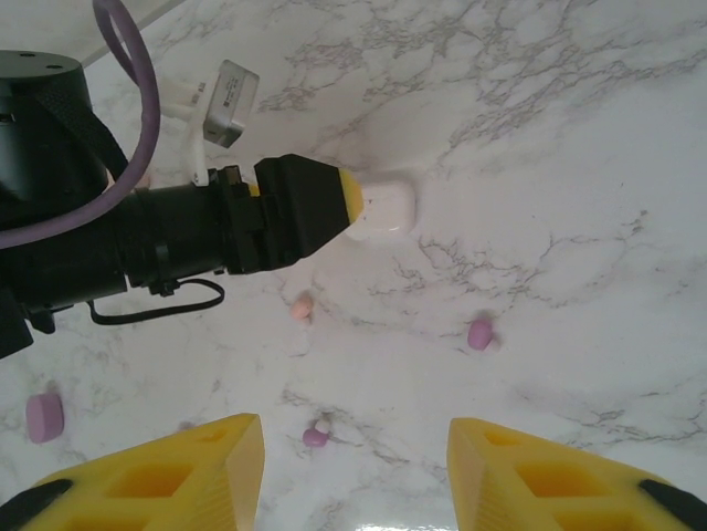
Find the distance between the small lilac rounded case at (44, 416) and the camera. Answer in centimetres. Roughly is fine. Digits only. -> 53
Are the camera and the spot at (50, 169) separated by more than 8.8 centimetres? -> yes
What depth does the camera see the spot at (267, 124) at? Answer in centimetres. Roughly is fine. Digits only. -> 42
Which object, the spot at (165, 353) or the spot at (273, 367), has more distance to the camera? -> spot at (165, 353)
